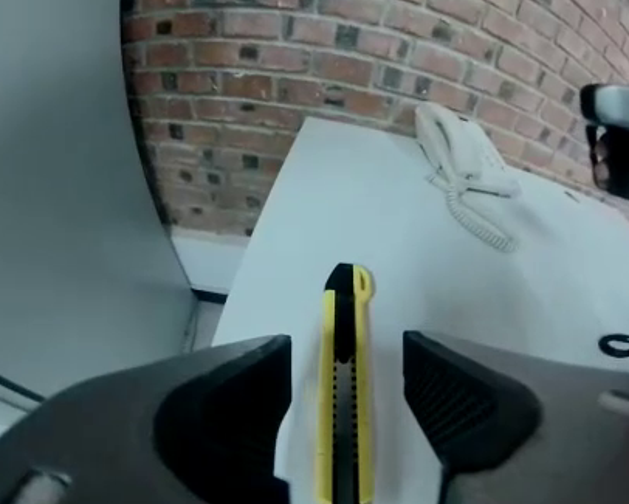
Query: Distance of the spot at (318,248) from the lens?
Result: Around 203 millimetres
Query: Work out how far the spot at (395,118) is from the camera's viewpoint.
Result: Around 419 millimetres
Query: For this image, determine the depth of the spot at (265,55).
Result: Around 350 millimetres
